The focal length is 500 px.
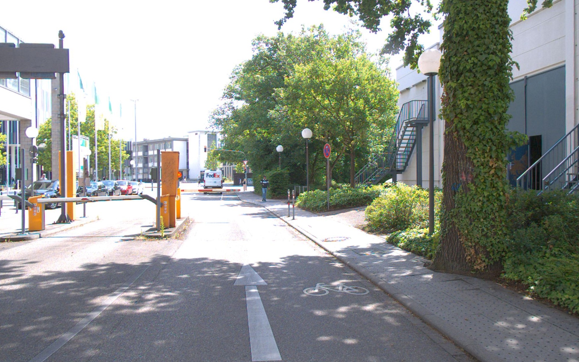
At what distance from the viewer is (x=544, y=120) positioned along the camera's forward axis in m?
17.5

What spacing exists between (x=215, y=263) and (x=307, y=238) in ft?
15.2

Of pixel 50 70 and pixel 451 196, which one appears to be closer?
pixel 451 196

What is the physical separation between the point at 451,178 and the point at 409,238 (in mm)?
3166

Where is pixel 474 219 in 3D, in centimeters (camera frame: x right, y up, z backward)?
(268, -53, -730)

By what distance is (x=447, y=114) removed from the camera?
7555 mm

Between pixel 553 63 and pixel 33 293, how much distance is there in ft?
55.3

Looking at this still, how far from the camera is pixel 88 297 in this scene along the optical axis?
636 centimetres

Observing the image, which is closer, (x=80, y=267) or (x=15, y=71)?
(x=80, y=267)

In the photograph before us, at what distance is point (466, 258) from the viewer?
739 centimetres

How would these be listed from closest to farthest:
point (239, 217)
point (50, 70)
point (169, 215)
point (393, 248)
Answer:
point (393, 248) < point (169, 215) < point (50, 70) < point (239, 217)

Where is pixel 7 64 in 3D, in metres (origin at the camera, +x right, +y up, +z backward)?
(-8.73, 3.42, -15.60)

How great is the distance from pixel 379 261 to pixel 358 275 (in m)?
1.02

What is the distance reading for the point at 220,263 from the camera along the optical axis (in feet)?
29.1

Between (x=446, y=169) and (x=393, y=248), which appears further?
(x=393, y=248)

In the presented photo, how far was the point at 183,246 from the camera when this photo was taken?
1105 cm

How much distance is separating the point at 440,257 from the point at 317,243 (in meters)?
4.60

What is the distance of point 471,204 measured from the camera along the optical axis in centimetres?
728

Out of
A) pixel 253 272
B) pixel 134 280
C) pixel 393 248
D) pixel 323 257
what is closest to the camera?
pixel 134 280

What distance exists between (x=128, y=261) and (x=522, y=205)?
21.7 feet

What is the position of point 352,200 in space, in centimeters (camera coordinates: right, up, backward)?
(270, -80, -2175)

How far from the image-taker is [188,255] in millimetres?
9695

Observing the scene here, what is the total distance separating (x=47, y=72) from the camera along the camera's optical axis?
1582cm
